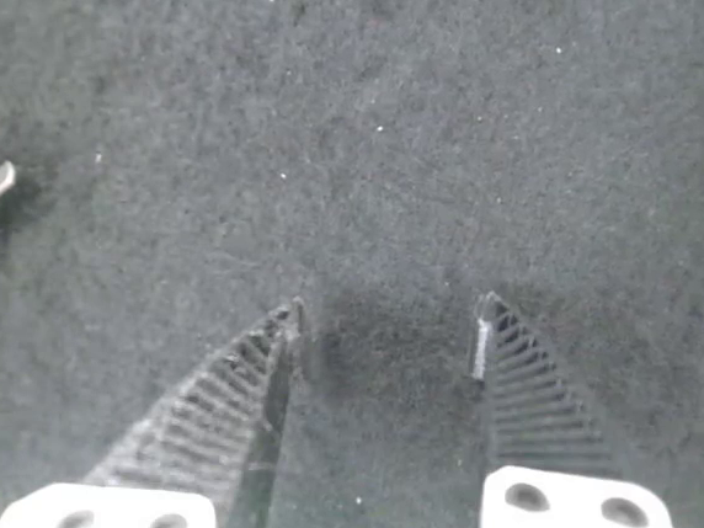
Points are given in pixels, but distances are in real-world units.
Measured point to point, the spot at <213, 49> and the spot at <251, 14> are 12 millimetres apart.
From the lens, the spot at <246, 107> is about 127 millimetres away.
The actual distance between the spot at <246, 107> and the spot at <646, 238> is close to 95 millimetres.
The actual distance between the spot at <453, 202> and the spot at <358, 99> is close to 32 millimetres.
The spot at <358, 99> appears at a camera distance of 126 millimetres.
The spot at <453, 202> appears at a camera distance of 126 millimetres.
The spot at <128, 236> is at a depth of 131 millimetres.
